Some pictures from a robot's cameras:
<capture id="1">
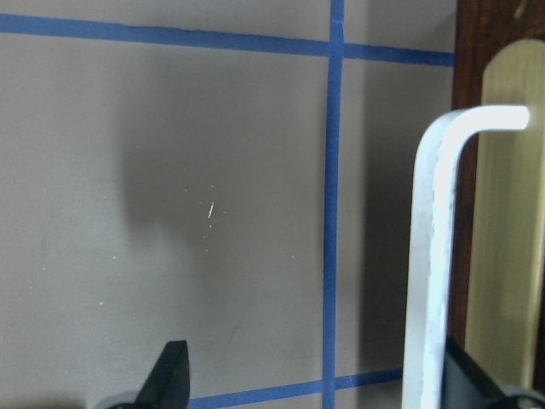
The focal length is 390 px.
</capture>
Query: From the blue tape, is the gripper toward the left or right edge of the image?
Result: left
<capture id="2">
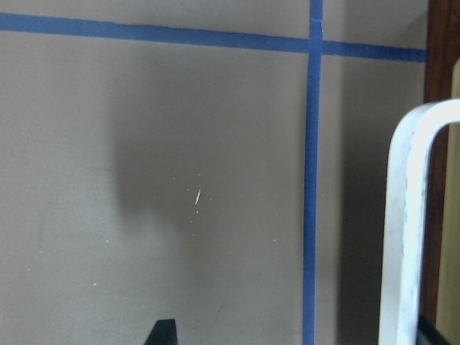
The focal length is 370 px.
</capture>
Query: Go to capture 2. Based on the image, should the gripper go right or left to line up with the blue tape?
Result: right
